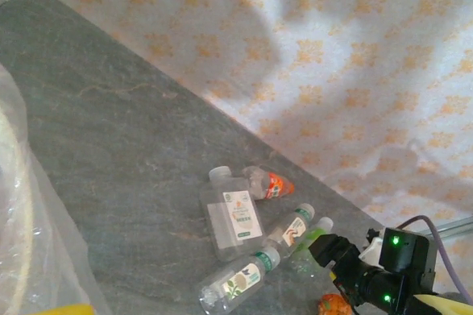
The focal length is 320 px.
(1) What's the spacing between the jaw tips and the flat white-labelled bottle near <231, 221> in mm? Leave out the unit.
Solution: 434
(2) In image terms, is the green-banded bottle near <233, 281> left of the end effector?
Solution: Yes
(3) Looking at this photo, what's the depth of the green-banded bottle near <233, 281> in mm? Leave out the unit.
Solution: 477
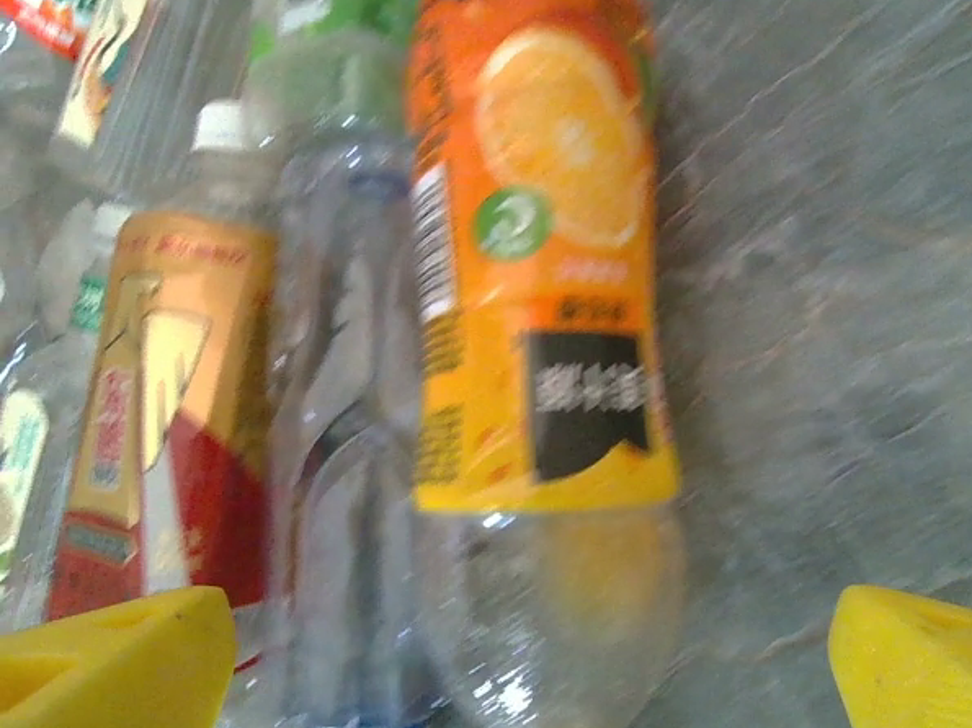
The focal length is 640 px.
(4) What's the spacing between the jaw tips and the orange-label bottle near <539, 266> in mm? Leave out the unit.
Solution: 69
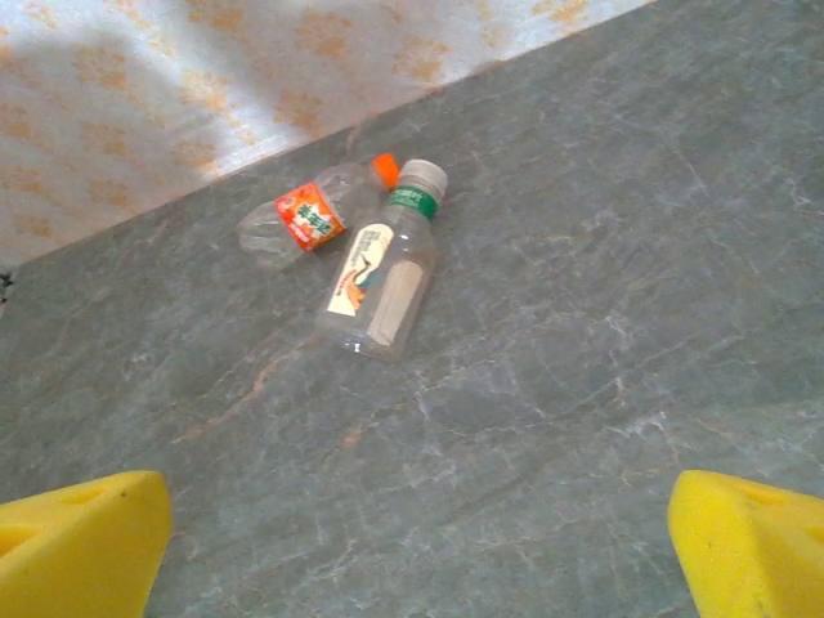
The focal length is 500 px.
(5) What's the spacing between the jaw tips and the orange cap near <386, 170> in mm? Leave out the unit.
Solution: 392
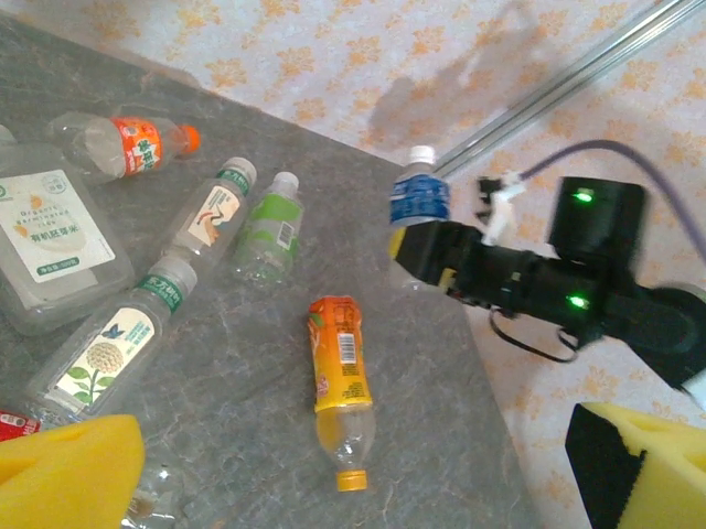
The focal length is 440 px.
(6) What's the spacing between the jaw tips and the upright blue-labelled bottle near <419, 202> in mm? Leave out the unit.
Solution: 384
